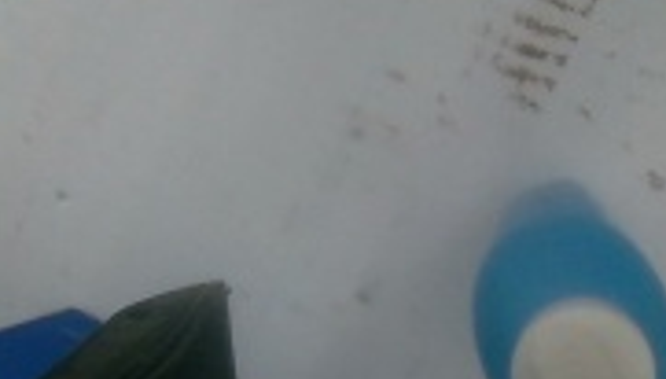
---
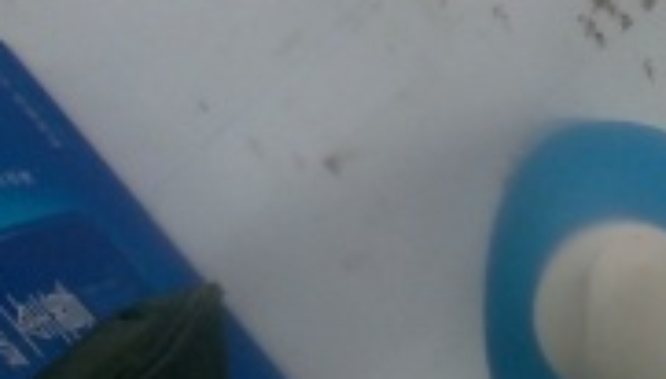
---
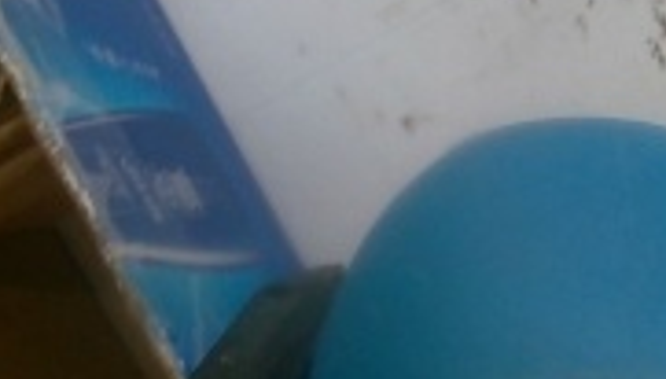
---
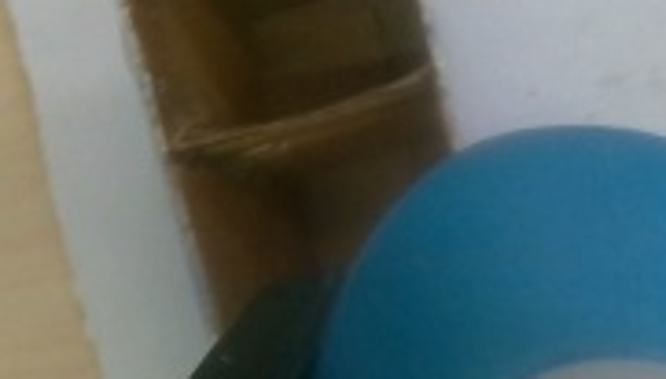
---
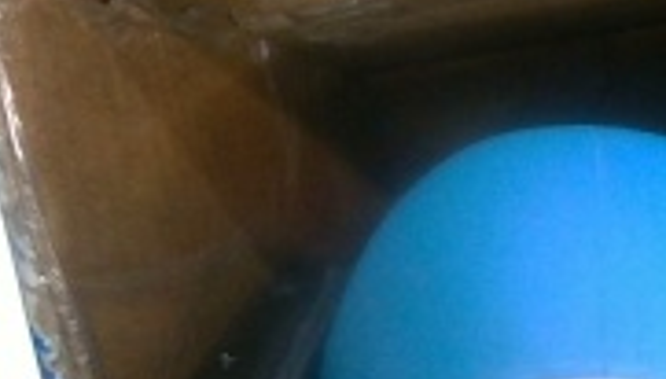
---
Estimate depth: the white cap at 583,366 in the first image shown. about 166 millimetres
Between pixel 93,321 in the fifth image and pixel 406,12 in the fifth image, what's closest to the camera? pixel 93,321 in the fifth image
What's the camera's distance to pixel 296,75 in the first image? about 382 millimetres
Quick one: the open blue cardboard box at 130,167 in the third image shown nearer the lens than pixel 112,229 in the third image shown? nope
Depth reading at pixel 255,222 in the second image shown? about 345 millimetres
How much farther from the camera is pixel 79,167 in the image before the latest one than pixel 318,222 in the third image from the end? 119 millimetres
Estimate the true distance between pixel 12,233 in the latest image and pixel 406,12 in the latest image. about 93 millimetres
